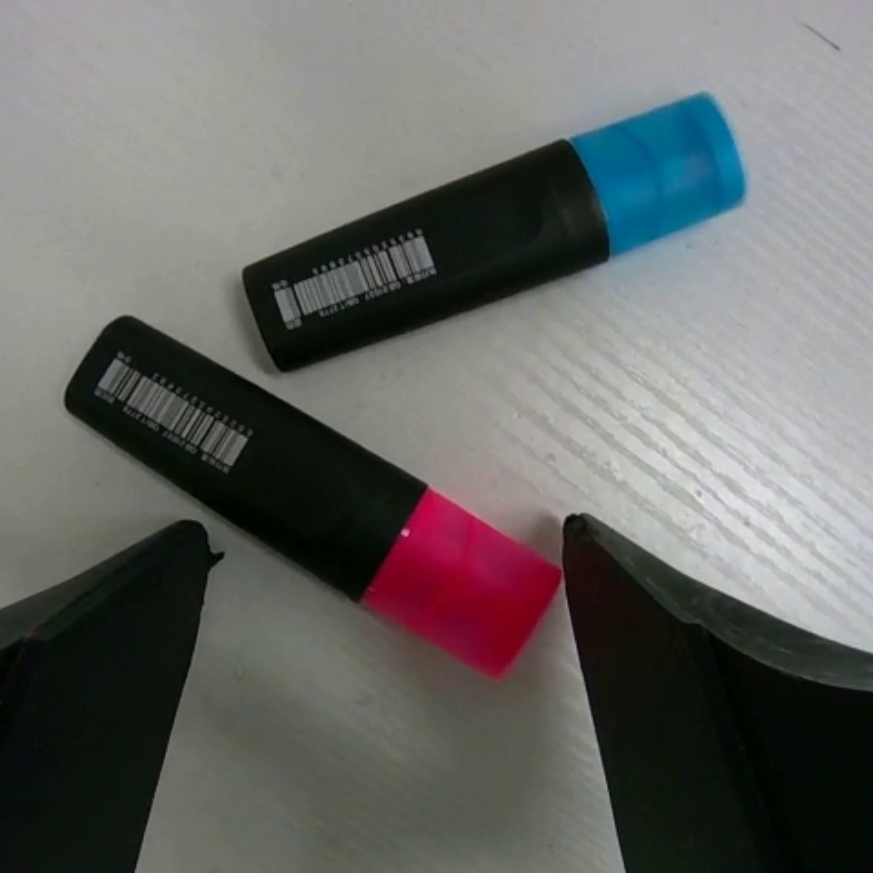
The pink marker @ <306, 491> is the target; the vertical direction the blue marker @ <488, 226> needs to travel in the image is down.
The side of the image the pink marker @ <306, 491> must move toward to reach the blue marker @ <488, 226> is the right.
